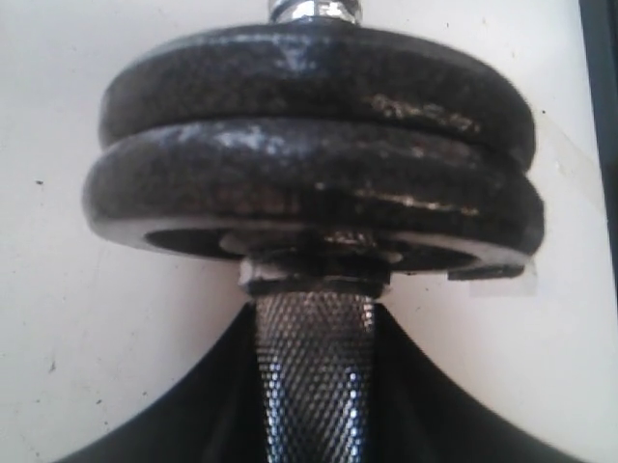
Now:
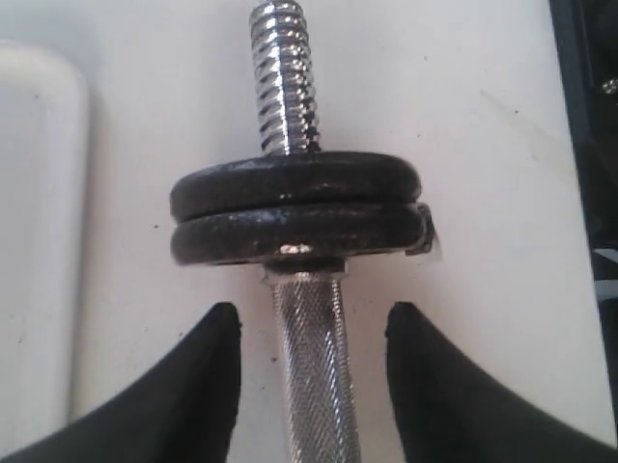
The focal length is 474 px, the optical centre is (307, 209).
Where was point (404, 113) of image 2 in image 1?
hidden
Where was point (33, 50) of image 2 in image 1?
out of view
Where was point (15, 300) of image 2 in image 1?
out of view
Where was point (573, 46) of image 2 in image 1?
[605, 49]
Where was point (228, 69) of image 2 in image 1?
out of view
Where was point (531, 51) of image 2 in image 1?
[558, 48]
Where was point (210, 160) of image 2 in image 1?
hidden
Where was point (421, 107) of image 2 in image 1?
hidden
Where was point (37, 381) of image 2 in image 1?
out of view
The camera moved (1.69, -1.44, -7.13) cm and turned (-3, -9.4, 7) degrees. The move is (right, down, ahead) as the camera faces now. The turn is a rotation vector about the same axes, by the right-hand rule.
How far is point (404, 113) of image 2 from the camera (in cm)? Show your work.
In image 1: hidden, so can't triangulate
Depth ≈ 25.4 cm
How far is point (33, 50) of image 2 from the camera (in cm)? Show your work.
In image 1: out of view, so can't triangulate
Depth ≈ 22.2 cm
